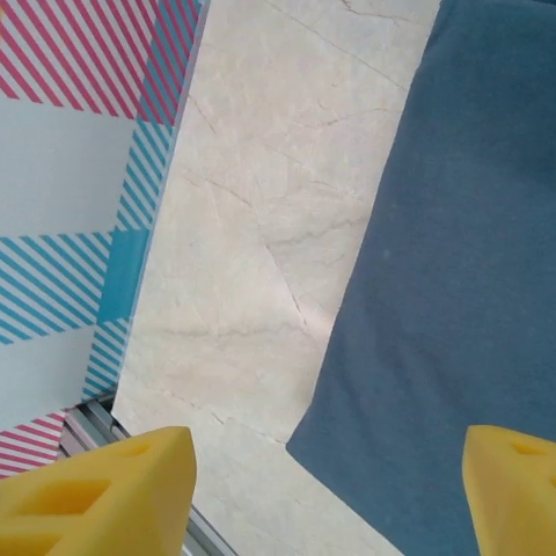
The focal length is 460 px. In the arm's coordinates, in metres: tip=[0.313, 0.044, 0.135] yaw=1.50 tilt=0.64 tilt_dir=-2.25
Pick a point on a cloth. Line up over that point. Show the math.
Cloth: pixel (522, 295)
Where the gripper would land: (469, 338)
Gap right in the image ≈ 0.020 m
Gap up in the image ≈ 0.019 m
Image right, in the arm's axes = (cos(yaw), sin(yaw)) = (cos(1.50), sin(1.50)) = (0.071, 0.997)
Image up, in the arm's axes = (-sin(yaw), cos(yaw)) = (-0.997, 0.071)
Move = gap right × image right + gap up × image up = 0.020 × (0.071, 0.997) + 0.019 × (-0.997, 0.071) = (-0.018, 0.021) m
Target = tip + move = (0.313, 0.044) + (-0.018, 0.021) = (0.295, 0.065) m
Length of the move = √((-0.018)² + 0.021²) = 0.028 m
Lined up before moving (within 0.02 m)? 0.028 ≥ 0.02, so no
